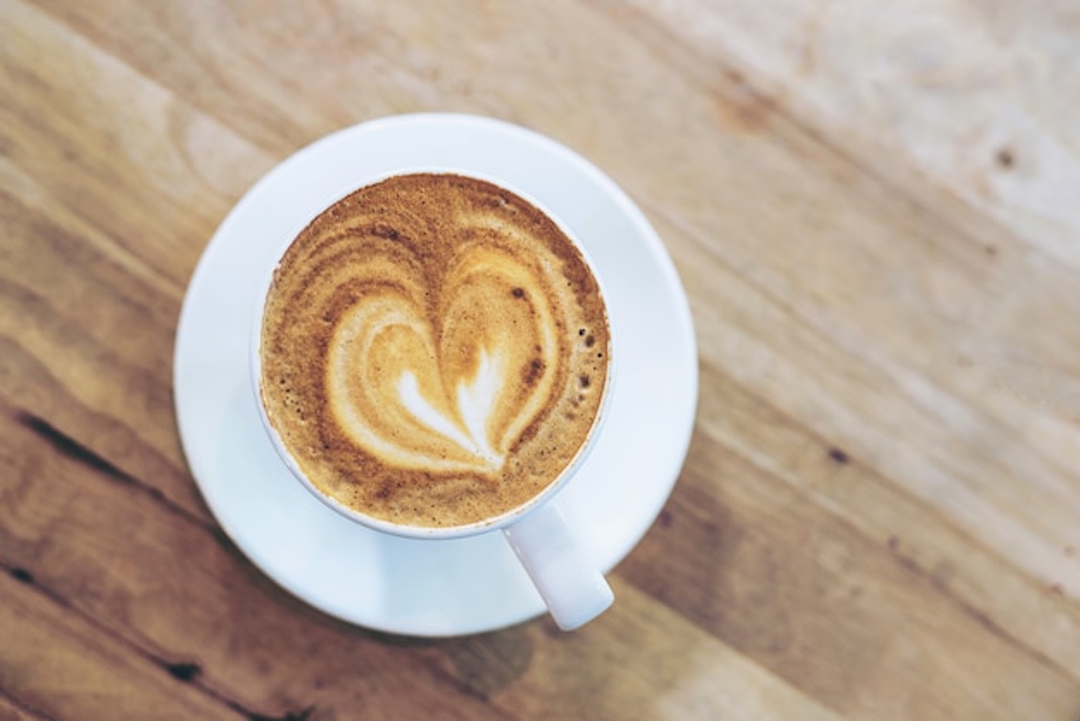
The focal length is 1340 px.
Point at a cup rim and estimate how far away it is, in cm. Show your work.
Location: (414, 528)
Endpoints: (328, 194), (514, 521)
Apparent size = sqrt((514 - 328)^2 + (521 - 194)^2) = 376 px
Actual size ≈ 9.2 cm
Depth = focal length * actual size / apparent size = 1340 * 9.2 / 376 = 32.8 cm
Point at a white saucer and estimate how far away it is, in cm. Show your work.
Location: (418, 564)
Endpoints: (200, 487), (671, 275)
Apparent size = sqrt((671 - 200)^2 + (487 - 275)^2) = 517 px
Actual size ≈ 13.8 cm
Depth = focal length * actual size / apparent size = 1340 * 13.8 / 517 = 35.8 cm
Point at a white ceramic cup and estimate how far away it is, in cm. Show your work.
Location: (520, 523)
Endpoints: (299, 230), (596, 616)
Apparent size = sqrt((596 - 299)^2 + (616 - 230)^2) = 487 px
Actual size ≈ 12.0 cm
Depth = focal length * actual size / apparent size = 1340 * 12.0 / 487 = 33.0 cm
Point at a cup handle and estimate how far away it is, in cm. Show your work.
Location: (559, 568)
Endpoints: (527, 516), (590, 620)
Apparent size = sqrt((590 - 527)^2 + (620 - 516)^2) = 122 px
Actual size ≈ 3.0 cm
Depth = focal length * actual size / apparent size = 1340 * 3.0 / 122 = 33.0 cm
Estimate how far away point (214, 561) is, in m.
0.395
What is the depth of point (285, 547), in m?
0.358
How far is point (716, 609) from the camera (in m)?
0.409
